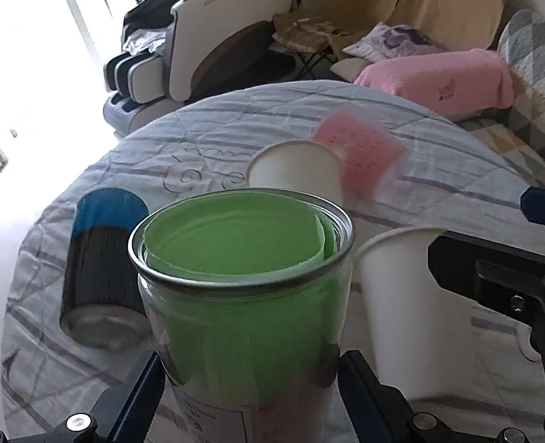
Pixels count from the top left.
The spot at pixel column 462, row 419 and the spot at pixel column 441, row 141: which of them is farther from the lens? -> the spot at pixel column 441, row 141
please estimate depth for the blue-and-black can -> around 190 millimetres
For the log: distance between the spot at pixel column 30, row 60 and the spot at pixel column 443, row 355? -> around 3259 millimetres
